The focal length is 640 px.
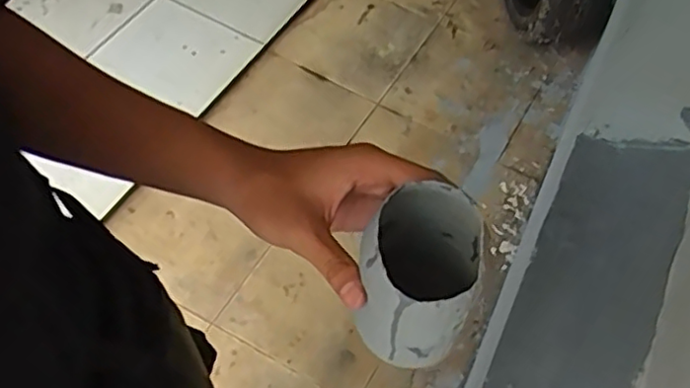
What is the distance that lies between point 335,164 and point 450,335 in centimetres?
12.4

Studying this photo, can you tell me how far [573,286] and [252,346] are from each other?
3.017 feet

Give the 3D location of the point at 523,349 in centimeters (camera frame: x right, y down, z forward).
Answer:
(20.5, 17.7, 71.2)

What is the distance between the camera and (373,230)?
0.348 meters

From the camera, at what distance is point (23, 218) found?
404mm

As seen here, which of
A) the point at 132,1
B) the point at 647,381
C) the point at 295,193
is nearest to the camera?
the point at 295,193

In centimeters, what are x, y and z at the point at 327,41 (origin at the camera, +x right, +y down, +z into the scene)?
(-4.5, -43.9, 189.4)

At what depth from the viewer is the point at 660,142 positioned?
81.3cm

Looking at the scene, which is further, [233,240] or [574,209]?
[233,240]

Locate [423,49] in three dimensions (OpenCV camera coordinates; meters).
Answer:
(0.231, -0.412, 1.843)

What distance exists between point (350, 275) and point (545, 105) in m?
1.542

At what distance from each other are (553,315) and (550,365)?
60mm

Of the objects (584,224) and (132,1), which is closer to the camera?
(584,224)

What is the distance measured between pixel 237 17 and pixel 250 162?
5.335 feet

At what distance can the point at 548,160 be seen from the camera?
1.706 metres

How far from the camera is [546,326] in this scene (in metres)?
0.719

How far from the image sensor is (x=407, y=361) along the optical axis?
0.395 metres

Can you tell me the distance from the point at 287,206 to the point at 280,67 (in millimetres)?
1546

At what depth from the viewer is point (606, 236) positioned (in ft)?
2.538

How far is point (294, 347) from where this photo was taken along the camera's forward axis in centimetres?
147.7

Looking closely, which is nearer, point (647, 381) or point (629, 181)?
point (647, 381)

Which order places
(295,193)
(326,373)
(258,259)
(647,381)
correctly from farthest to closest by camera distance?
(258,259), (326,373), (647,381), (295,193)

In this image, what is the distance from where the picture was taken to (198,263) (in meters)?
1.622
